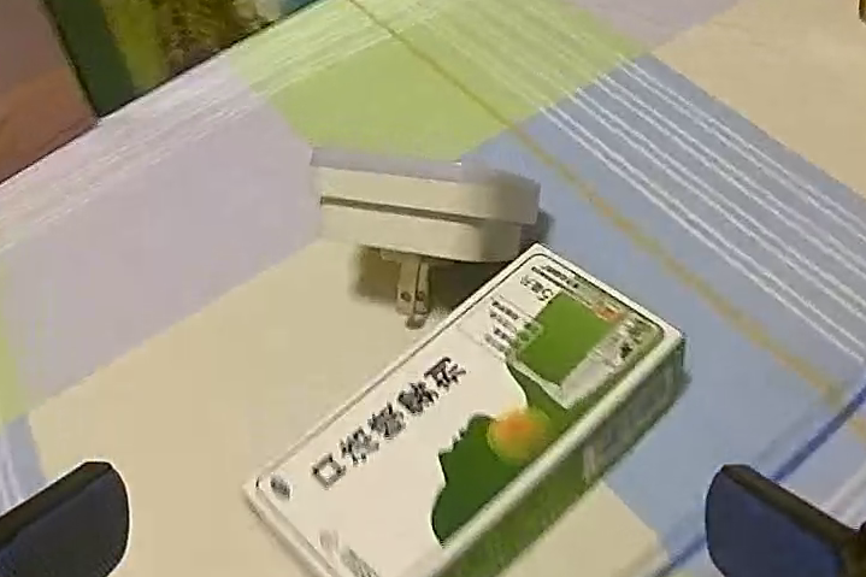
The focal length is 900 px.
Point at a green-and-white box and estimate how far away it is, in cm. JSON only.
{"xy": [478, 437], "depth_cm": 22.2}
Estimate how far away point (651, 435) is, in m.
0.248
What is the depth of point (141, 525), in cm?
25.4
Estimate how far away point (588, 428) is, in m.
0.219
